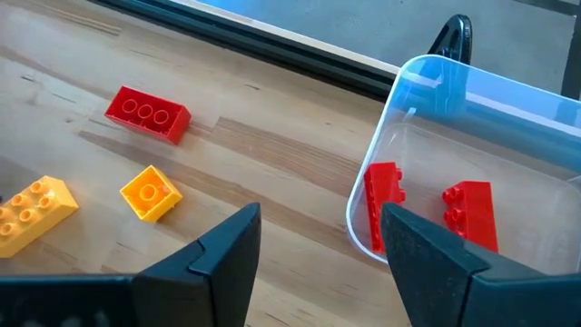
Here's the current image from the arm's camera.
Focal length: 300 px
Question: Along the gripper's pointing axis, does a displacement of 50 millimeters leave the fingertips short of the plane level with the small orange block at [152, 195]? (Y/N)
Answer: Y

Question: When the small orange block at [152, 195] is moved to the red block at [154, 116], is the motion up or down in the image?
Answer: up

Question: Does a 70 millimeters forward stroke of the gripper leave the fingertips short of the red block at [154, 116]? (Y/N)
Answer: Y

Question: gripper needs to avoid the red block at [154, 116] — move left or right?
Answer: right

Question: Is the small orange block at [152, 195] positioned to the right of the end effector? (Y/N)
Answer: N

